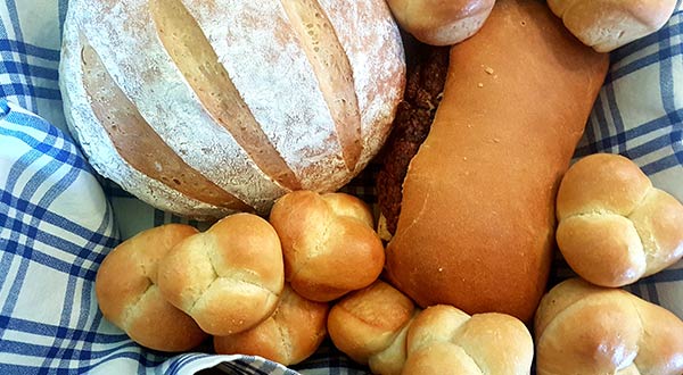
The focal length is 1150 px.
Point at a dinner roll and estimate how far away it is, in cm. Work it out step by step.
Pixel: (143, 293)
Opposite edges: (131, 238), (159, 349)
Span in the image = sqrt((159 - 131)^2 + (349 - 238)^2) = 114 px
True span: about 7.0 cm
Depth = focal length * true span / span in the image = 1150 * 7.0 / 114 = 70.6 cm
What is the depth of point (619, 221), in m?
0.67
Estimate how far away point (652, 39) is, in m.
0.72
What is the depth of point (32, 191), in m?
0.70
